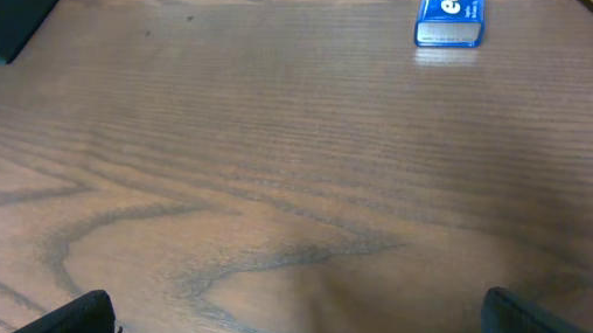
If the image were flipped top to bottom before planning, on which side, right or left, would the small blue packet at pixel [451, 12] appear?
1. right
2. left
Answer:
1. right
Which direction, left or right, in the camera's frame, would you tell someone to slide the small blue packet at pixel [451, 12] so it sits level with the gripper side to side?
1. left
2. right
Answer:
1. left
